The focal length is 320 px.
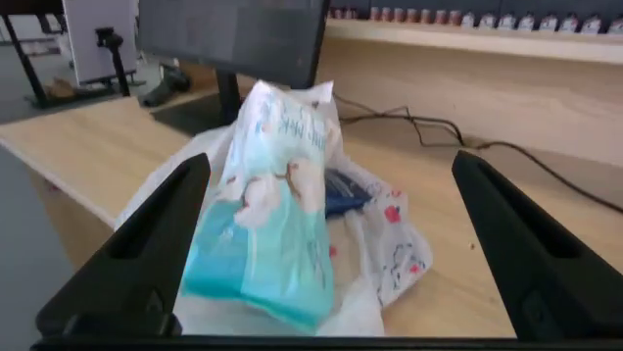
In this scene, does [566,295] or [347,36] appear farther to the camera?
[347,36]

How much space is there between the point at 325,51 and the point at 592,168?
19.42 inches

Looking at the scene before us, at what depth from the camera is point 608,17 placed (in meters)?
1.564

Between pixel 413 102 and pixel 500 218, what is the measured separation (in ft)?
1.835

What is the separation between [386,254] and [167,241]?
0.253m

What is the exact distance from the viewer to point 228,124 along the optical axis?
61.3 centimetres

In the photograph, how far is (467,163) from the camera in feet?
0.382

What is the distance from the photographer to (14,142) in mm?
550

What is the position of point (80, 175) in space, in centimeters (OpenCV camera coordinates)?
(-32.6, -0.1, 45.4)

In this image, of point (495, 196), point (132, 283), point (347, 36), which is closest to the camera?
point (132, 283)

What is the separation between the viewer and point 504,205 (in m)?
0.094

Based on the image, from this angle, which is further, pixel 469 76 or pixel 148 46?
pixel 148 46

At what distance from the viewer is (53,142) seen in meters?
0.551

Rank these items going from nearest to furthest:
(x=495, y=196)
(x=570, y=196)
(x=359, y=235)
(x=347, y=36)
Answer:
(x=495, y=196) < (x=359, y=235) < (x=570, y=196) < (x=347, y=36)

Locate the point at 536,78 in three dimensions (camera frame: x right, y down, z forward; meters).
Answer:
(0.350, -0.150, 0.501)

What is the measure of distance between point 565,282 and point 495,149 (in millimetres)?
535

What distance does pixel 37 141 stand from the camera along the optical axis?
1.818 ft

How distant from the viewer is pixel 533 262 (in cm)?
7.9

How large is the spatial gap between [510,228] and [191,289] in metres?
0.185

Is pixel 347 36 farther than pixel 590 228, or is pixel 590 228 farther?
pixel 347 36

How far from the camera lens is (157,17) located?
0.643m

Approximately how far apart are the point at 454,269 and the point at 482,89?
0.365 meters

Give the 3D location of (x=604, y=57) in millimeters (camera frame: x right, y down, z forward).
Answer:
(341, -137, 375)
